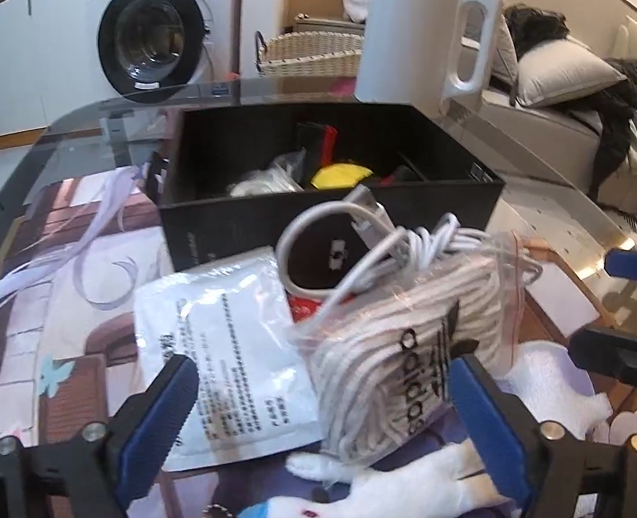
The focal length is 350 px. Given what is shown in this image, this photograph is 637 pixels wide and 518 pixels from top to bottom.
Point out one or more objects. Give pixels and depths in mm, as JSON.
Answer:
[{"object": "white foil packet", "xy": [225, 339], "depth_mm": 140}, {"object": "black box", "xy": [328, 168], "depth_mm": 236}, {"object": "small plush doll", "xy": [357, 516], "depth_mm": 101}]

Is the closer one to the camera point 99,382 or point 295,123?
point 99,382

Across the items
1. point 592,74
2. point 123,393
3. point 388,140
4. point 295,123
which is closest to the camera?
point 123,393

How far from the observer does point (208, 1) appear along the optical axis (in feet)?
3.02

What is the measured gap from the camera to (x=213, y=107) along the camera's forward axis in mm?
215

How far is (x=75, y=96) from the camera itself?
1.18m

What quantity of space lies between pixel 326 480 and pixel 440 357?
67mm

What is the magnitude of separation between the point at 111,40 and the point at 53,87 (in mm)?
486

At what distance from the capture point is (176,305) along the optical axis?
0.14 m

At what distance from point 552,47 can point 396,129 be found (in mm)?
1387

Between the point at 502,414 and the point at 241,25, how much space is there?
1.34 metres

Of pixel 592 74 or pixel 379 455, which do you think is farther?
pixel 592 74

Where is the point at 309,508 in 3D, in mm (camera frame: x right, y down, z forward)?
(-4, 90, 103)

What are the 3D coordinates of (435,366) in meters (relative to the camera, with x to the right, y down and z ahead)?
(0.043, 0.040, 0.121)

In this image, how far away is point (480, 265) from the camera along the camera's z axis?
145 mm

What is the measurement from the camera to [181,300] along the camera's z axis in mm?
145

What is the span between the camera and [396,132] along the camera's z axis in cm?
25.9

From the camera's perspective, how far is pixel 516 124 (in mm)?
1024
